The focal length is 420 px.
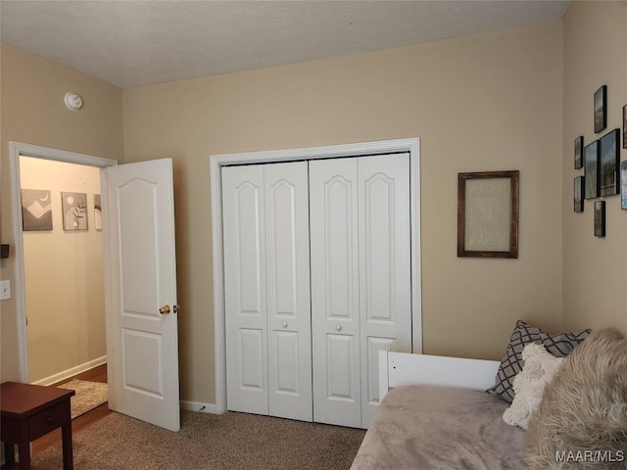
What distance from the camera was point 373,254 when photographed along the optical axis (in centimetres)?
286

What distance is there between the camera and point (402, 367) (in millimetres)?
2297

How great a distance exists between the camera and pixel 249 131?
3.10 m

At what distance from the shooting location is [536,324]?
2514mm

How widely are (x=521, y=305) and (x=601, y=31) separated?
1518 millimetres

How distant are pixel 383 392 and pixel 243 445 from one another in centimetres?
110

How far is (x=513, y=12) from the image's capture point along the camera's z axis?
2.30 m

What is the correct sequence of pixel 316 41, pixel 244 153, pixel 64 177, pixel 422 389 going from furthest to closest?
1. pixel 64 177
2. pixel 244 153
3. pixel 316 41
4. pixel 422 389

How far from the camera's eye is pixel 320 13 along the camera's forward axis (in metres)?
2.26

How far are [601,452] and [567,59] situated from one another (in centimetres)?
207

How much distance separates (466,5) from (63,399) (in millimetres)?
3085

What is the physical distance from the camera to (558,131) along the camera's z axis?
2436 mm

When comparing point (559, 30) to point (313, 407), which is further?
point (313, 407)

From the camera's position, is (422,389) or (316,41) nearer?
(422,389)

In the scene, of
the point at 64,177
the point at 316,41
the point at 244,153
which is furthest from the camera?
the point at 64,177

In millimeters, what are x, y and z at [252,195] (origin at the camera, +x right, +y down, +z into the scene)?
(-461, -299, 3133)

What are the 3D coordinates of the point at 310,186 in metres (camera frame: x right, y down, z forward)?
(-0.02, -0.35, 2.99)

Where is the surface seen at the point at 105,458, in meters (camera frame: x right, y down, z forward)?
(-1.32, 1.42, 2.64)

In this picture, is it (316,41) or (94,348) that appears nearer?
(316,41)

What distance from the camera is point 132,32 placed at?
2436 millimetres

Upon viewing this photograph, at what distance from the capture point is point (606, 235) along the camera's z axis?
1.67m

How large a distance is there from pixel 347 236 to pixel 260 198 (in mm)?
728

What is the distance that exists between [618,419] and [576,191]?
4.35 feet
